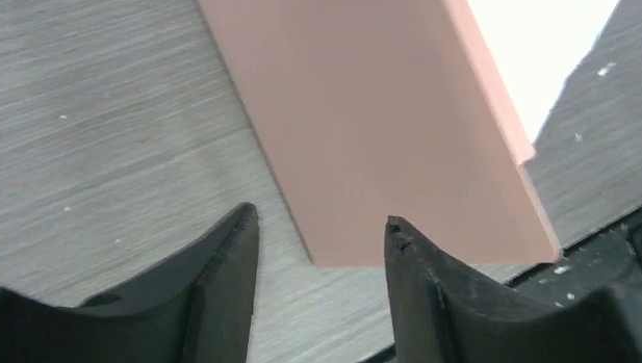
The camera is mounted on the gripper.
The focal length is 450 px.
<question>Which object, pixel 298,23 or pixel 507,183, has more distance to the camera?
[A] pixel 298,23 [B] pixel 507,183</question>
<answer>[A]</answer>
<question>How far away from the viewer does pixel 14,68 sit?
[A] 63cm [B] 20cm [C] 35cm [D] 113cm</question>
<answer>[C]</answer>
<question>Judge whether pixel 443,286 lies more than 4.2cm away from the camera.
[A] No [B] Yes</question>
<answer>[B]</answer>
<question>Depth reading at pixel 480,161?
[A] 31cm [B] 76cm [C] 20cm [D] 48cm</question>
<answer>[C]</answer>
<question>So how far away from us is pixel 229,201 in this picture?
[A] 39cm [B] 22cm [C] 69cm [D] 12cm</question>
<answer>[A]</answer>
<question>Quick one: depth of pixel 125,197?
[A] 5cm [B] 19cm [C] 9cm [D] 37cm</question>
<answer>[D]</answer>
